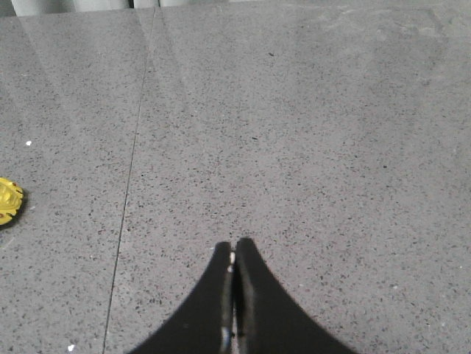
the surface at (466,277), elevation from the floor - 0.0 cm.
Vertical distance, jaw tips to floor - 13.8 cm.
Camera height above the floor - 24.4 cm.
